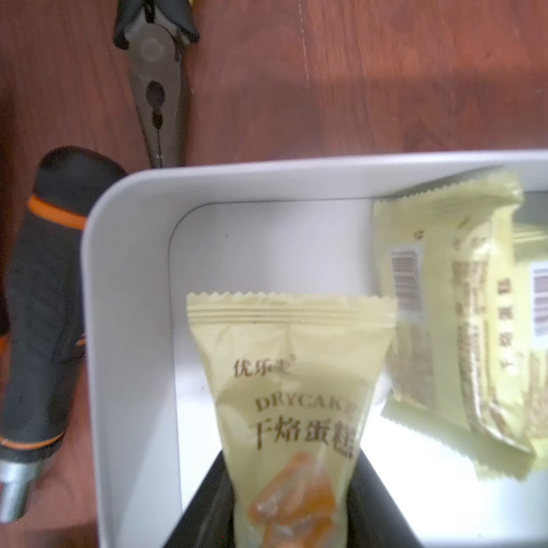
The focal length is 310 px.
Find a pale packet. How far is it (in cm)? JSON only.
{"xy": [443, 231], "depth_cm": 10.0}
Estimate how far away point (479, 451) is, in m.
0.10
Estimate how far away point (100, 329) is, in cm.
8.7
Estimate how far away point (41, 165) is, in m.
0.11
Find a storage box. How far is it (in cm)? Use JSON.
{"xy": [242, 227], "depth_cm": 13.7}
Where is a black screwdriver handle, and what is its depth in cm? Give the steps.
Location: (75, 174)
Opposite edges: (11, 460), (83, 149)
Apparent span = √((83 - 11)² + (460 - 149)²) = 319 px
Physical span ≈ 12.2 cm
Depth = focal length · physical span / apparent span = 310 · 12.2 / 319 = 11.9 cm
